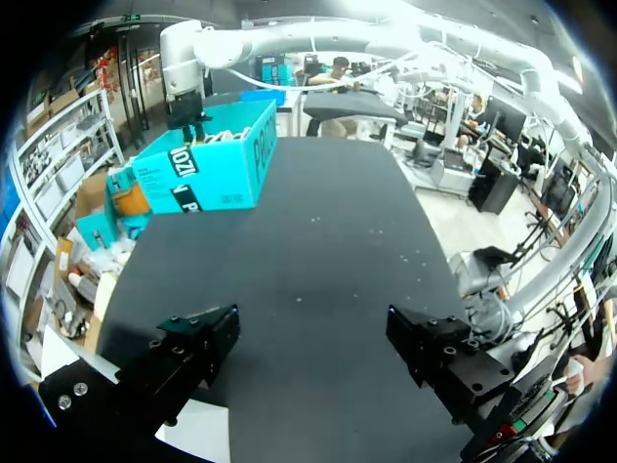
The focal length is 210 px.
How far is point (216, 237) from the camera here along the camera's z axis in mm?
374

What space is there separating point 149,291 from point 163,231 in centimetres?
15.5

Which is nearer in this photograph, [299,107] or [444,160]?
[299,107]

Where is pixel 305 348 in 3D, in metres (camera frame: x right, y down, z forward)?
(-0.005, 0.154, 0.243)

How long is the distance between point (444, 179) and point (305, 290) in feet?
6.335

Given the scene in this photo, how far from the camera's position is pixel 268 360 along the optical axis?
9.02 inches

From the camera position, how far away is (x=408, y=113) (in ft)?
9.190

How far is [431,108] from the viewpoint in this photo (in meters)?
2.669

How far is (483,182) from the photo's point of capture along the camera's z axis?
1491 mm

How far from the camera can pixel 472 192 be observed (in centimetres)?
166.5

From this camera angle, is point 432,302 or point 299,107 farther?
point 299,107

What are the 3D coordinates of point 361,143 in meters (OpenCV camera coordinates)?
(0.197, -0.332, 0.707)

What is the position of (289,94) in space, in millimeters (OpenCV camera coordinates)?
(-165, -1154, 1457)

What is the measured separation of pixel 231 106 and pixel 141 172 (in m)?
0.403

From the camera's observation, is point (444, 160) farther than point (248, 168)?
Yes

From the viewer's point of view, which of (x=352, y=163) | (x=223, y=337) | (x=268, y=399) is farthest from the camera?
(x=352, y=163)

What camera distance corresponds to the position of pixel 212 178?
0.365m

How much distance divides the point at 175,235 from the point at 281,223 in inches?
9.26

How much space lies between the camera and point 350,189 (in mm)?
483

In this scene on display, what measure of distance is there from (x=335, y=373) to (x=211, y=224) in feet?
1.173

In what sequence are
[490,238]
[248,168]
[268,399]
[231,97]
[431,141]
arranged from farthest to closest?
[431,141], [490,238], [231,97], [248,168], [268,399]

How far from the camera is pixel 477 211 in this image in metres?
1.610

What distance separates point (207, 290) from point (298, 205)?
250 millimetres
